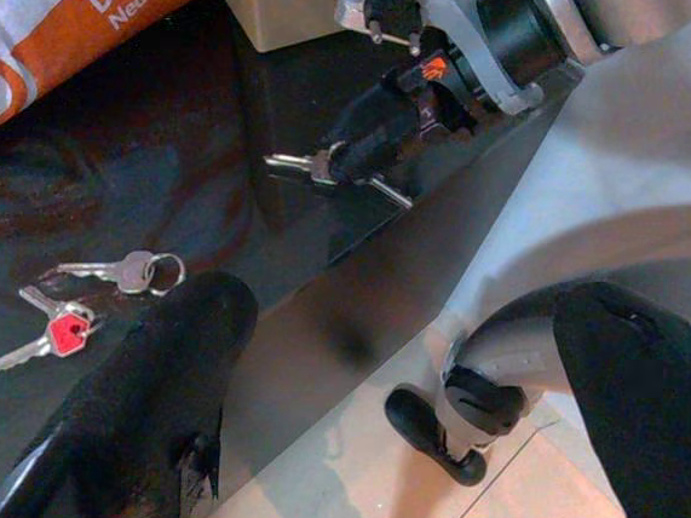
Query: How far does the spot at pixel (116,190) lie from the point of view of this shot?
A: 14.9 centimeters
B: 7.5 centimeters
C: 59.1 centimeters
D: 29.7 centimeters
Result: D
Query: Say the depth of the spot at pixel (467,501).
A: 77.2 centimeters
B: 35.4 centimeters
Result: A
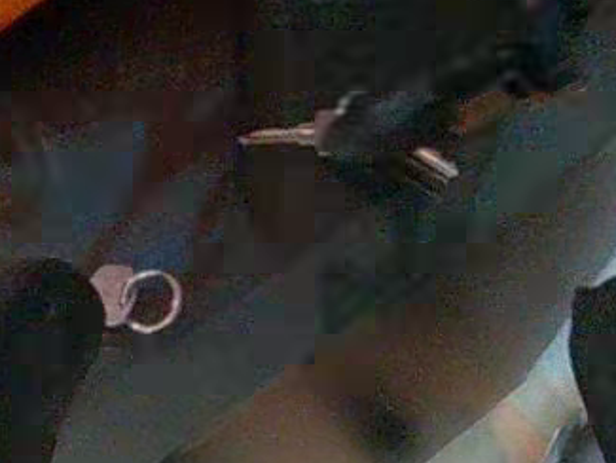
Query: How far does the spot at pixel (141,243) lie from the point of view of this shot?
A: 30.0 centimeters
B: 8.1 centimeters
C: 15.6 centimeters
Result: A
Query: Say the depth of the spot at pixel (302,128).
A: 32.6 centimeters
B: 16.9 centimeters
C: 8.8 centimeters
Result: A
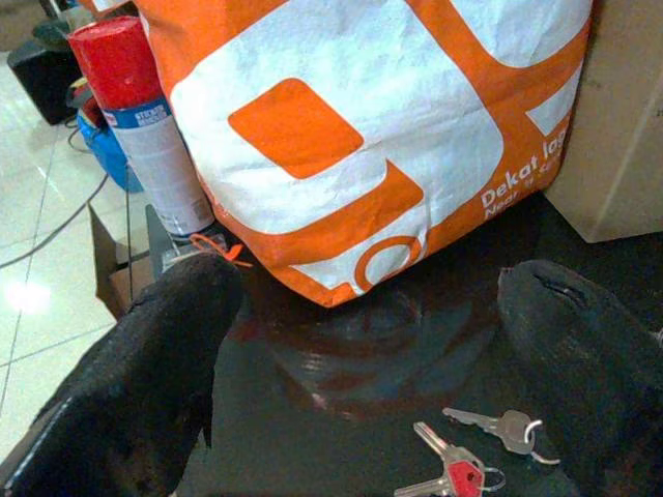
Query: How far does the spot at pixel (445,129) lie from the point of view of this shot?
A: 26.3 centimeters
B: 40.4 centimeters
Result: A
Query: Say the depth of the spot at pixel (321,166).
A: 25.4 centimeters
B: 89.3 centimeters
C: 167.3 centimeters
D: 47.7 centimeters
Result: A
